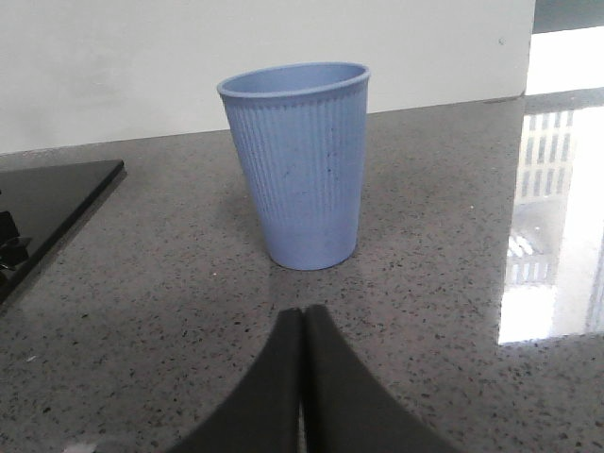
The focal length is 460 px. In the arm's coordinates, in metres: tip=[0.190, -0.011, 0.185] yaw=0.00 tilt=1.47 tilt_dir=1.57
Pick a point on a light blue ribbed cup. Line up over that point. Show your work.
Light blue ribbed cup: at (296, 115)
Spot straight below the gripper: below the image
Error right in the image ≈ -0.003 m
Error up in the image ≈ 0.128 m
Image right, in the arm's axes = (cos(yaw), sin(yaw)) = (cos(0.00), sin(0.00)) = (1.000, 0.000)
Image up, in the arm's axes = (-sin(yaw), cos(yaw)) = (0.000, 1.000)
Move = error right × image right + error up × image up = -0.003 × (1.000, 0.000) + 0.128 × (0.000, 1.000) = (-0.003, 0.128) m
Goal = tip + move = (0.190, -0.011) + (-0.003, 0.128) = (0.187, 0.117) m
Distance to move = √((-0.003)² + 0.128²) = 0.128 m
Lined up before moving (within 0.02 m)? 0.128 ≥ 0.02, so no
